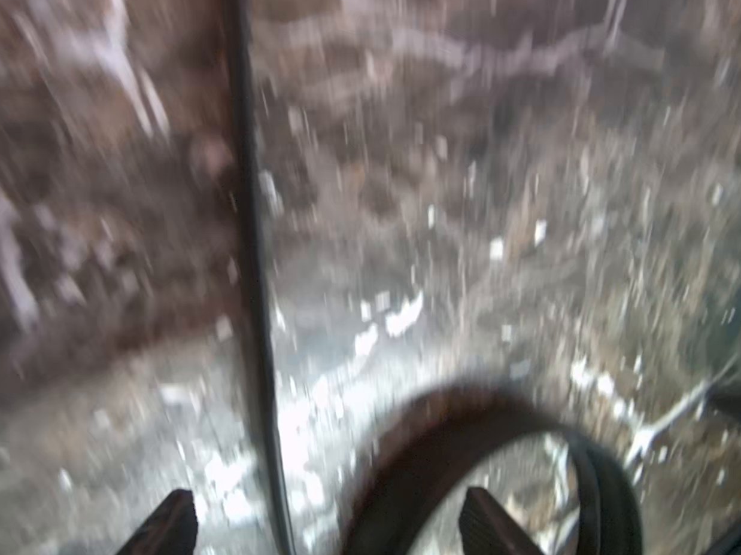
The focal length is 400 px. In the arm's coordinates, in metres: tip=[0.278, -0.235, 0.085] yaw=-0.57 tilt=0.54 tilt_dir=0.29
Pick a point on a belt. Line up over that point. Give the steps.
Belt: at (246, 182)
Going straight down, the gripper lands at: (260, 405)
Gap right in the image ~ -0.005 m
Gap up in the image ~ 0.082 m
Image right, in the arm's axes = (cos(yaw), sin(yaw)) = (cos(-0.57), sin(-0.57)) = (0.842, -0.540)
Image up, in the arm's axes = (-sin(yaw), cos(yaw)) = (0.540, 0.842)
Move = gap right * image right + gap up * image up = -0.005 * (0.842, -0.540) + 0.082 * (0.540, 0.842) = (0.040, 0.072) m
Goal = tip + move = (0.278, -0.235) + (0.040, 0.072) = (0.318, -0.163) m
Length of the move = sqrt(0.040**2 + 0.072**2) = 0.082 m
Lined up to begin with (within 0.02 m)? 0.082 >= 0.02, so no
